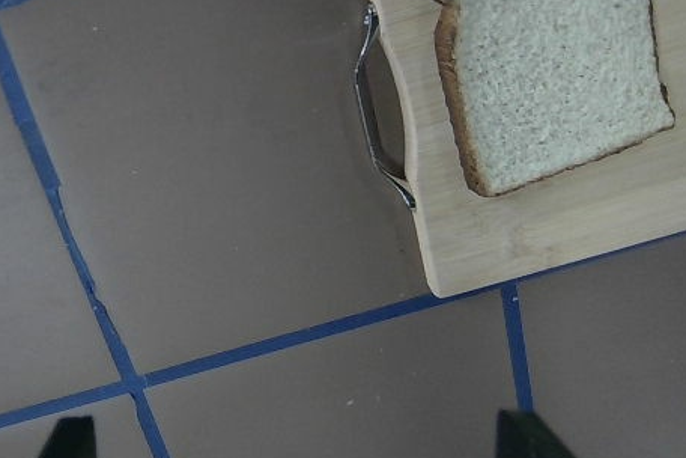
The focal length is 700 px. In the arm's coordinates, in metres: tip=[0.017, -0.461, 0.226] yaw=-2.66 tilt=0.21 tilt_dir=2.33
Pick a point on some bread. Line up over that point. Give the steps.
Bread: pixel (543, 32)
Spot straight below the gripper: (236, 153)
Gap right in the image ~ 0.152 m
Gap up in the image ~ 0.064 m
Image right, in the arm's axes = (cos(yaw), sin(yaw)) = (cos(-2.66), sin(-2.66)) = (-0.886, -0.463)
Image up, in the arm's axes = (-sin(yaw), cos(yaw)) = (0.463, -0.886)
Move = gap right * image right + gap up * image up = 0.152 * (-0.886, -0.463) + 0.064 * (0.463, -0.886) = (-0.105, -0.127) m
Target = tip + move = (0.017, -0.461) + (-0.105, -0.127) = (-0.088, -0.588) m
Length of the move = sqrt((-0.105)**2 + (-0.127)**2) = 0.165 m
Lined up before moving (within 0.02 m)? 0.165 >= 0.02, so no
